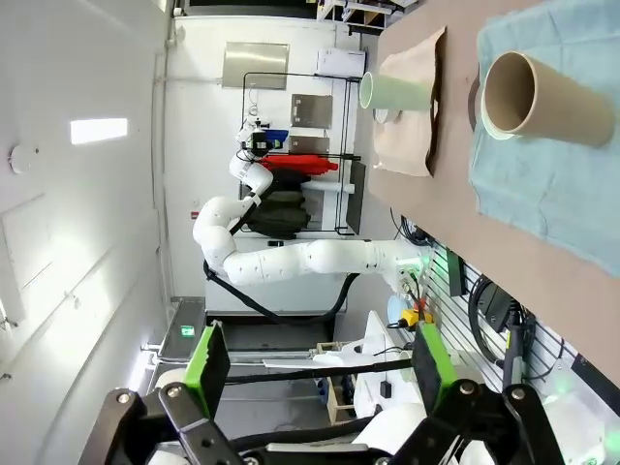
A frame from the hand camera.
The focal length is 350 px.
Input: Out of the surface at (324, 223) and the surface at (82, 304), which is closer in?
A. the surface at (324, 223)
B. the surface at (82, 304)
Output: B
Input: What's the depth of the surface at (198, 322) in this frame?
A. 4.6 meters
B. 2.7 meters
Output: A
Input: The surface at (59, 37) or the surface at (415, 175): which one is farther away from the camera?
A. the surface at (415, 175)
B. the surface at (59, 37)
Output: B
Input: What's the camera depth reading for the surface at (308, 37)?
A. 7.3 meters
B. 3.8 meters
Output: B
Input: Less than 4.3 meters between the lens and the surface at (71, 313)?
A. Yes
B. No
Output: A
